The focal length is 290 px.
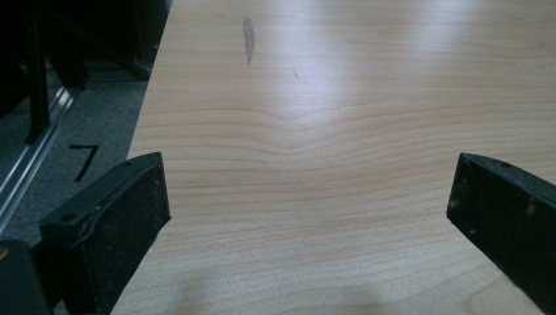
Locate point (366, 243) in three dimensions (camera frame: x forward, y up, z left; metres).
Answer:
(0.149, -0.045, -0.046)

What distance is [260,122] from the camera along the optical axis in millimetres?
207

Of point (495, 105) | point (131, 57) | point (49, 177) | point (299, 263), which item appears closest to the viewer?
point (299, 263)

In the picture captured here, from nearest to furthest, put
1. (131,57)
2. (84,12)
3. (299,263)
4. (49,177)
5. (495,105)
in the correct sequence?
(299,263) < (495,105) < (49,177) < (84,12) < (131,57)

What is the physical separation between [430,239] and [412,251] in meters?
0.01

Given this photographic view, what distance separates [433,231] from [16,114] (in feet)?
5.12

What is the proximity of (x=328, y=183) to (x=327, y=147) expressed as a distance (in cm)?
3.0

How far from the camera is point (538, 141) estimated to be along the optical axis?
0.21 metres

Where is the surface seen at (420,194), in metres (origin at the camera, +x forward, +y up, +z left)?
(0.171, -0.022, -0.086)

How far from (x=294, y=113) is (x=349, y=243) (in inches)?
4.18

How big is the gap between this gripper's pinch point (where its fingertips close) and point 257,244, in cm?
5.8

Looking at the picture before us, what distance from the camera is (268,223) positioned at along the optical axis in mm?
154

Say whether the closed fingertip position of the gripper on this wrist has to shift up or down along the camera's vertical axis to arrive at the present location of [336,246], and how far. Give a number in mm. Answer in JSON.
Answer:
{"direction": "down", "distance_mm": 44}

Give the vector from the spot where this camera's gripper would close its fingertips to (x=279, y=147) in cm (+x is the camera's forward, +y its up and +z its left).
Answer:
(8.0, 0.9, 0.9)

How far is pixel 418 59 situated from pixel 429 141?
11.7 centimetres

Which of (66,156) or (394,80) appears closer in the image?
(394,80)

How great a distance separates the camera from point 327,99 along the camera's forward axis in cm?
22.9

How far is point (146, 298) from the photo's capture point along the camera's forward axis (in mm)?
126

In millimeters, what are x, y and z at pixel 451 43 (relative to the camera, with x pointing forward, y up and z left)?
(304, 122, -187)

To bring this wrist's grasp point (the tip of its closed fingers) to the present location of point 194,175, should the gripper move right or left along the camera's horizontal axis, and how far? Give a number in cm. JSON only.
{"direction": "left", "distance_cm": 6.0}

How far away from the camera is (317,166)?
182mm

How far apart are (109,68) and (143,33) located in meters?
0.27

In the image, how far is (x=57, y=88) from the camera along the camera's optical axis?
1.27 meters

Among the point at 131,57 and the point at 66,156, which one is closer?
the point at 66,156

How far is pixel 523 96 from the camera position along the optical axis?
0.24m

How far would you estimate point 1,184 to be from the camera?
3.096ft
